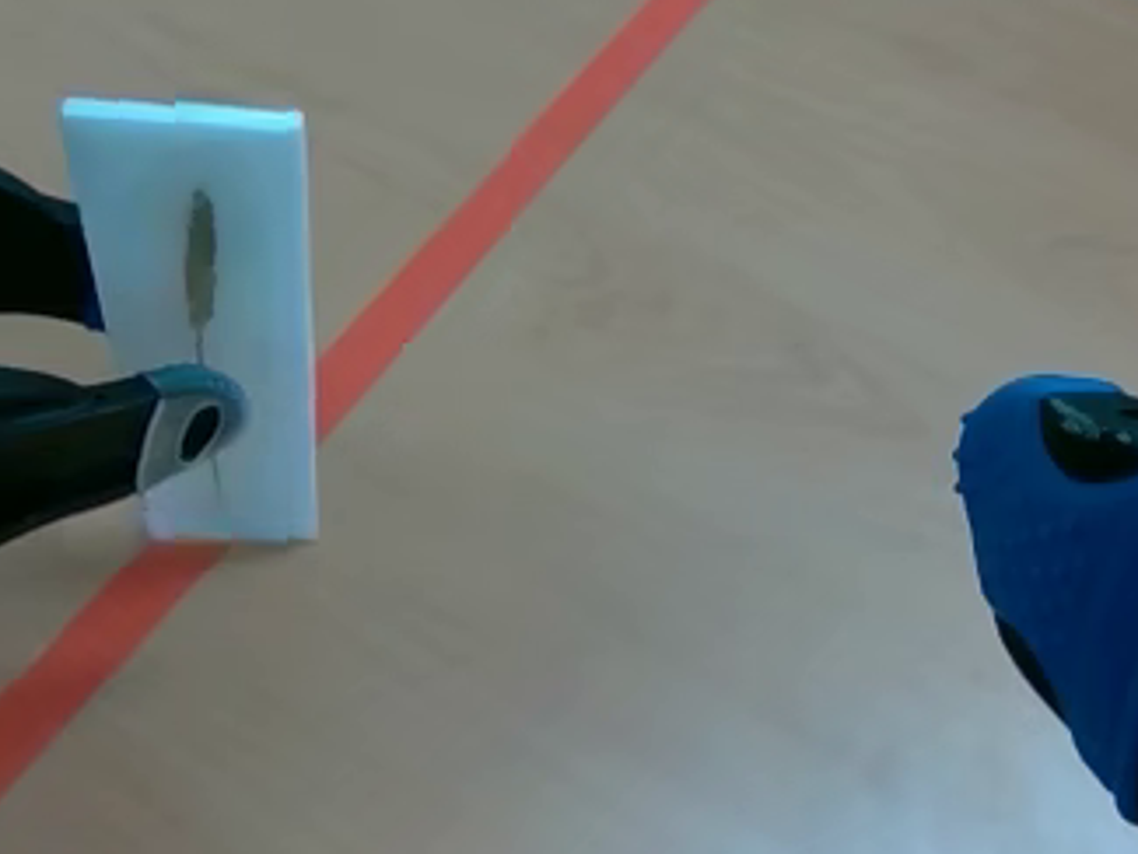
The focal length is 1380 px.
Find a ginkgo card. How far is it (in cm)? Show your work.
Pixel: (187, 187)
Edges: (106, 323), (309, 315)
Size in pixels = √((309 − 106)² + (323 − 315)²) = 203 px
True size ≈ 4.6 cm
Depth = focal length × true size ÷ size in pixels = 1380 × 4.6 ÷ 203 = 31.3 cm
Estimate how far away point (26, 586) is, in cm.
37.2
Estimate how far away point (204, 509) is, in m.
0.373
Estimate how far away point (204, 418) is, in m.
0.307
